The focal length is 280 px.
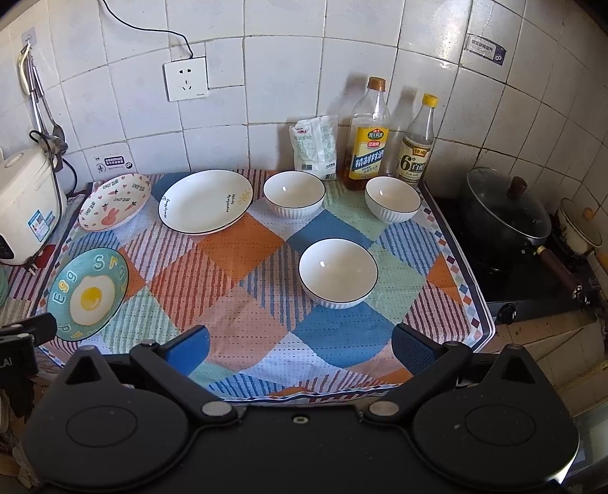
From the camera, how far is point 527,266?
22.92 inches

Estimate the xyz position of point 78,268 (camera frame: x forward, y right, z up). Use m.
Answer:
(0.439, -0.445, -0.011)

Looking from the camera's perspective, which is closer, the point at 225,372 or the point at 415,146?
the point at 225,372

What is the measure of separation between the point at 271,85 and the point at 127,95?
1.061 feet

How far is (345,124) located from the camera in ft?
1.879

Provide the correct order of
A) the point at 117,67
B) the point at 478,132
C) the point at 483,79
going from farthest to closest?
the point at 478,132 > the point at 483,79 > the point at 117,67

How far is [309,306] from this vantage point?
44.2 centimetres

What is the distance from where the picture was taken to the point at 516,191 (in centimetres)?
48.3

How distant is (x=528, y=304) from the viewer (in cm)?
51.9

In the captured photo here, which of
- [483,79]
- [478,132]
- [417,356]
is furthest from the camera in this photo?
[478,132]

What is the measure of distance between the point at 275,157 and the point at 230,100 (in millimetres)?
178

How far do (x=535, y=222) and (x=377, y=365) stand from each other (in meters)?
0.500

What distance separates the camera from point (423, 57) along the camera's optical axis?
0.430 metres

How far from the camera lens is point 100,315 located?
39.6 cm

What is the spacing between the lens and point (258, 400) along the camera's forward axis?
0.501 meters

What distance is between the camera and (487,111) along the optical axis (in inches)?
20.15

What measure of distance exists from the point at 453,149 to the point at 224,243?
0.605 m

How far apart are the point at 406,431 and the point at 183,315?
42.5 centimetres

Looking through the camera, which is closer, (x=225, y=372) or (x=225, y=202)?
(x=225, y=372)

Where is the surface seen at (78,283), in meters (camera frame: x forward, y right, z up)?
(0.430, -0.438, -0.040)

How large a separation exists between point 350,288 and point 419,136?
376 mm

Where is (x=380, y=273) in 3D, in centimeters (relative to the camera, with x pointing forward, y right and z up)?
(48.6, 14.2, -1.9)

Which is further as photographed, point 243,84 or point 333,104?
point 333,104
